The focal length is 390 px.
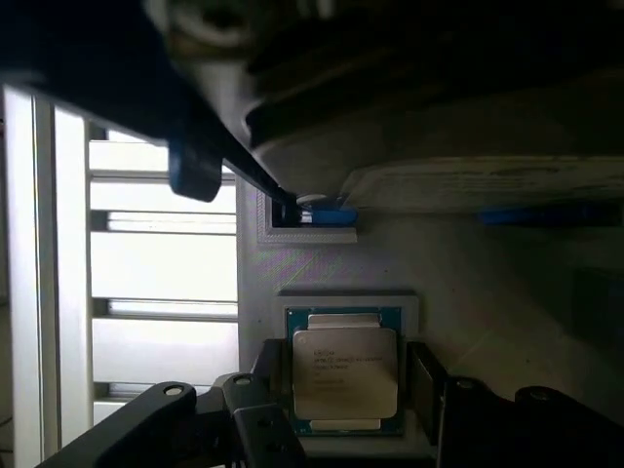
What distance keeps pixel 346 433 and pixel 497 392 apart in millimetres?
68

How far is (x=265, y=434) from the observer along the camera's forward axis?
0.253 ft

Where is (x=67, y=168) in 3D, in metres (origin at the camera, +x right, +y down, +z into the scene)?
(-0.109, -0.032, 0.171)

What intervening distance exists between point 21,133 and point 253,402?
16.1 centimetres

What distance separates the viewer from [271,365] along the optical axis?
0.399 feet

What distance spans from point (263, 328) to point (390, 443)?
0.07m

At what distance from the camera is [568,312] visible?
0.16 m

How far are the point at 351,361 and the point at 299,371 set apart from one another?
21mm

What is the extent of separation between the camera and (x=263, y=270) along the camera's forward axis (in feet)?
0.54

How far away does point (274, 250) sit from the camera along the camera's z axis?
16.3 centimetres

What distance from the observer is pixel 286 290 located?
0.16 meters

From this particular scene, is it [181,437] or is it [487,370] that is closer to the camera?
[181,437]

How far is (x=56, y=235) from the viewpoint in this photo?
17.5 cm

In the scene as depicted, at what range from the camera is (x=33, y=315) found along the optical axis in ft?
0.57

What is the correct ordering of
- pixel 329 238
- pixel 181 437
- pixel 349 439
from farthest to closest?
1. pixel 349 439
2. pixel 329 238
3. pixel 181 437

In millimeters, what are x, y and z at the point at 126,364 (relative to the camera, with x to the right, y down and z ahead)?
(-85, 58, 176)

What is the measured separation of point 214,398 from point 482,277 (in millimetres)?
119

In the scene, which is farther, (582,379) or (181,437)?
(582,379)

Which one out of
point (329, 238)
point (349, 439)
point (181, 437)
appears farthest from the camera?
point (349, 439)

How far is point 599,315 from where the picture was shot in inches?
5.82

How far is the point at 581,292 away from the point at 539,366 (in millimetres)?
36

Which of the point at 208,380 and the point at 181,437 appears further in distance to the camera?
the point at 208,380

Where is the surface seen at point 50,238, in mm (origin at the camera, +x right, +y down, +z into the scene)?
(-119, 0, 174)
